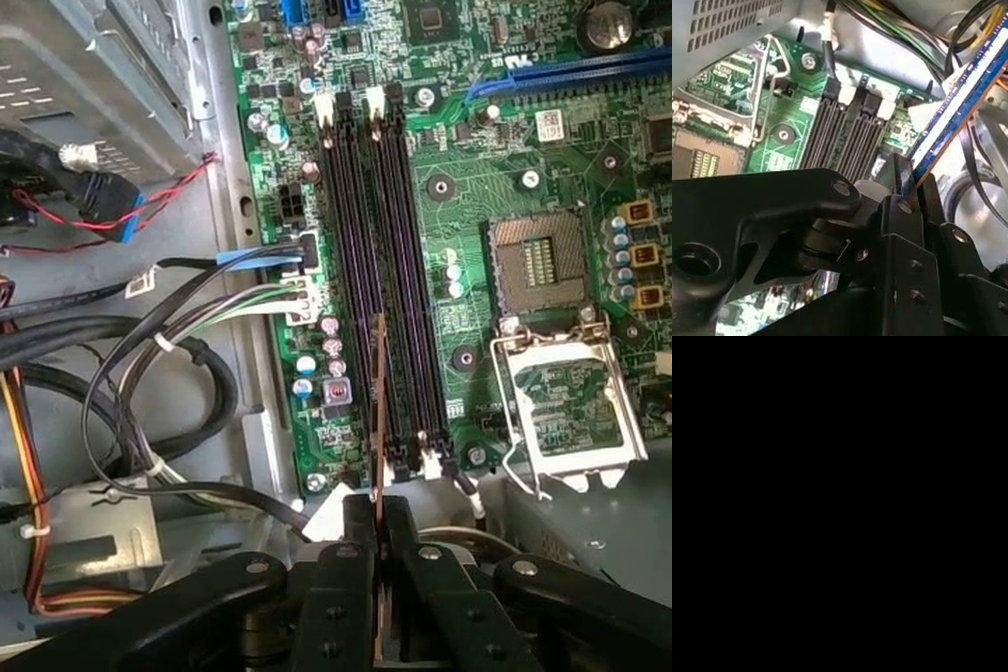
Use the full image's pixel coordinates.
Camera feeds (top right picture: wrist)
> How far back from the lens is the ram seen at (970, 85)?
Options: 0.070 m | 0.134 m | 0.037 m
0.134 m
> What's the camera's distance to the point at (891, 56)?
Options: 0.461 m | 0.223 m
0.223 m
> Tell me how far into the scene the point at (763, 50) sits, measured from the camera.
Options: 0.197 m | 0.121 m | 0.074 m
0.197 m
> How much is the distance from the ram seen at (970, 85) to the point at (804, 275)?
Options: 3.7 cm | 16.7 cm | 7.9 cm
7.9 cm
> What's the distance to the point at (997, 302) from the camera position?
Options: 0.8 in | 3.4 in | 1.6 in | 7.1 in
3.4 in
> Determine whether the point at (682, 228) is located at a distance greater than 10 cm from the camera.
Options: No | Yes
No
